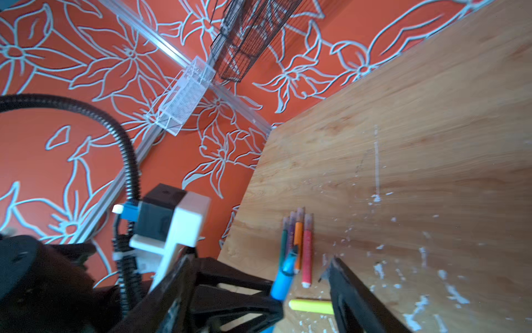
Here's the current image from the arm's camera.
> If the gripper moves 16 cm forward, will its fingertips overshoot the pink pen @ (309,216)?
No
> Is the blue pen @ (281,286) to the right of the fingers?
Yes
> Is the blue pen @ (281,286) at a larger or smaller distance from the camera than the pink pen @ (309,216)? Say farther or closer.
Closer
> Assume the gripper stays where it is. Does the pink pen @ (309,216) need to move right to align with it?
No
